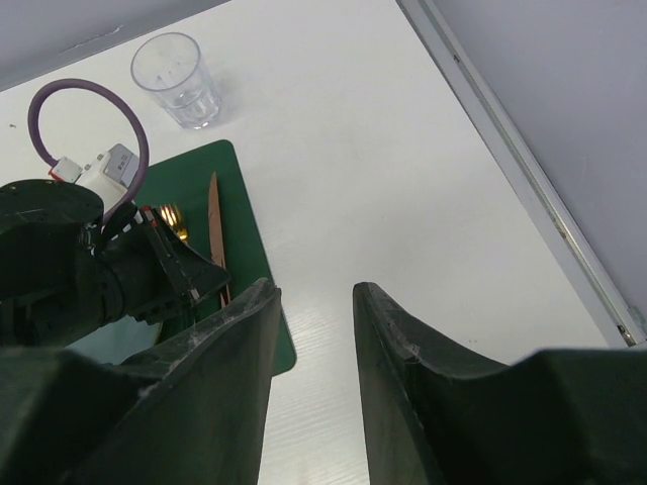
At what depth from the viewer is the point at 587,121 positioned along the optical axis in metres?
0.403

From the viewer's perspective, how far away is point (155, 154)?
1.679 feet

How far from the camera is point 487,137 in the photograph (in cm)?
48.0

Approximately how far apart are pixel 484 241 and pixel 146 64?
43.8 centimetres

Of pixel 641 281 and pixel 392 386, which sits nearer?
pixel 392 386

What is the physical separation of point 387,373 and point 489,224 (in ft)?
1.303

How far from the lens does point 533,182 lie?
1.524 ft

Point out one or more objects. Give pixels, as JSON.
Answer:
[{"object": "clear glass", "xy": [174, 79]}]

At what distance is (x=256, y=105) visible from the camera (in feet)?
1.704

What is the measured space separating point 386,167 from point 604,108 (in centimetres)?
22.0

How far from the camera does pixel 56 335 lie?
25.5 centimetres

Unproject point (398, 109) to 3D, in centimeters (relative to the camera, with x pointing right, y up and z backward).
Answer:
(9.7, 16.2, -49.4)

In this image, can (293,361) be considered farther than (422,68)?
No

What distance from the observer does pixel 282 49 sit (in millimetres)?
545

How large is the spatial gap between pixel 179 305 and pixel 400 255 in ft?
0.764

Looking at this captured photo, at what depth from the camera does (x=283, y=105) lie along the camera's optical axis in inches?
20.26

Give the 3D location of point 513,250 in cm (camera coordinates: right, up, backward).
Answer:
(20.6, -1.1, -42.4)

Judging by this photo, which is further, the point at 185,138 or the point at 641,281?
the point at 185,138
